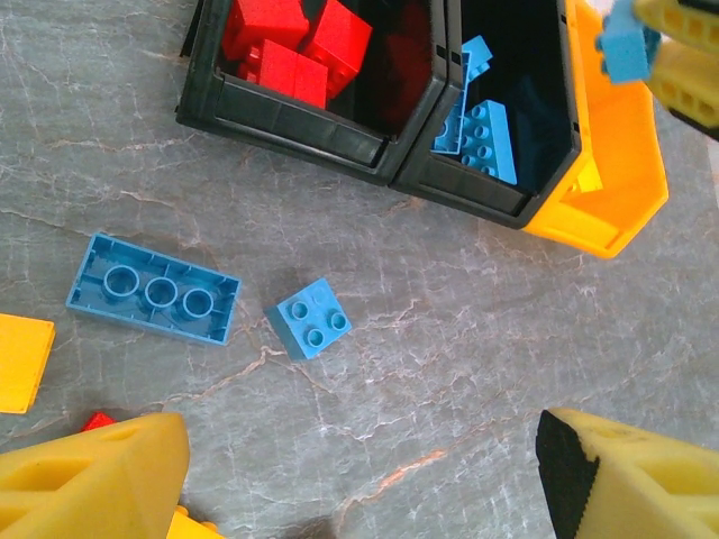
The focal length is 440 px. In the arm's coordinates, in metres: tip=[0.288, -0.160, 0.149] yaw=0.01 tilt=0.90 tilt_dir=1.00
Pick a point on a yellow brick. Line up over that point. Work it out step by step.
Yellow brick: pixel (23, 362)
Where the gripper would land: (192, 410)
Error right in the picture ~ -0.066 m
Error up in the picture ~ 0.019 m
Picture right, in the arm's axes = (cos(yaw), sin(yaw)) = (cos(0.01), sin(0.01)) = (1.000, 0.010)
Picture up, in the arm's axes = (-sin(yaw), cos(yaw)) = (-0.010, 1.000)
Move = error right * picture right + error up * picture up = -0.066 * (1.000, 0.010) + 0.019 * (-0.010, 1.000) = (-0.066, 0.018) m
Target = tip + move = (0.288, -0.160) + (-0.066, 0.018) = (0.222, -0.142) m
Distance to move = sqrt((-0.066)**2 + 0.018**2) = 0.068 m
Lined up already (within 0.02 m)? 0.068 >= 0.02, so no
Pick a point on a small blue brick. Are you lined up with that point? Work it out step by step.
Small blue brick: pixel (308, 318)
Where the gripper would land: (192, 410)
Error right in the picture ~ 0.048 m
Error up in the picture ~ 0.045 m
Picture right, in the arm's axes = (cos(yaw), sin(yaw)) = (cos(0.01), sin(0.01)) = (1.000, 0.010)
Picture up, in the arm's axes = (-sin(yaw), cos(yaw)) = (-0.010, 1.000)
Move = error right * picture right + error up * picture up = 0.048 * (1.000, 0.010) + 0.045 * (-0.010, 1.000) = (0.048, 0.045) m
Target = tip + move = (0.288, -0.160) + (0.048, 0.045) = (0.336, -0.115) m
Distance to move = sqrt(0.048**2 + 0.045**2) = 0.066 m
Lined up (within 0.02 m)? 0.066 >= 0.02, so no
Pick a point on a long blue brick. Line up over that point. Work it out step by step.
Long blue brick: pixel (152, 289)
Where the gripper would land: (192, 410)
Error right in the picture ~ -0.025 m
Error up in the picture ~ 0.052 m
Picture right, in the arm's axes = (cos(yaw), sin(yaw)) = (cos(0.01), sin(0.01)) = (1.000, 0.010)
Picture up, in the arm's axes = (-sin(yaw), cos(yaw)) = (-0.010, 1.000)
Move = error right * picture right + error up * picture up = -0.025 * (1.000, 0.010) + 0.052 * (-0.010, 1.000) = (-0.026, 0.052) m
Target = tip + move = (0.288, -0.160) + (-0.026, 0.052) = (0.262, -0.108) m
Distance to move = sqrt((-0.026)**2 + 0.052**2) = 0.058 m
Lined up already (within 0.02 m)? 0.058 >= 0.02, so no
